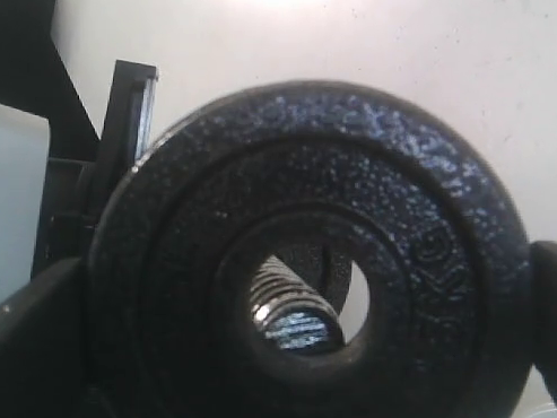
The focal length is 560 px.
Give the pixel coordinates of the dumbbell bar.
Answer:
(297, 315)

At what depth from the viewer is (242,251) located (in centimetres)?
9.6

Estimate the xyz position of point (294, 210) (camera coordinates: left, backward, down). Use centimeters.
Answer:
(-0.3, -9.5, 0.0)

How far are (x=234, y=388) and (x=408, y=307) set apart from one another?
0.033m

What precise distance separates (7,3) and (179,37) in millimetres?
452

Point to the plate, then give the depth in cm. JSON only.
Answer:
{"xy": [421, 219], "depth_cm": 9.6}

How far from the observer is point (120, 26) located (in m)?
0.575

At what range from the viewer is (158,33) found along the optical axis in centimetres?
49.1

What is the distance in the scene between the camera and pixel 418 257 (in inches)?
3.81

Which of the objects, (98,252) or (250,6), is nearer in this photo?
(98,252)

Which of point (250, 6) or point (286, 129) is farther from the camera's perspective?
point (250, 6)

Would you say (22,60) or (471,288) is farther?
(22,60)

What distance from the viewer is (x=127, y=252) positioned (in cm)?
9.5

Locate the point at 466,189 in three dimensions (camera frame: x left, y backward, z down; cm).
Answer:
(-3.2, -9.4, -0.3)

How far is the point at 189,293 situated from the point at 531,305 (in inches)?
2.37

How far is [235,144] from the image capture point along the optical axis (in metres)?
0.092

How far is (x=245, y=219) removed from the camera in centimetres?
9.5

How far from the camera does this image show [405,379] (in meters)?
0.100
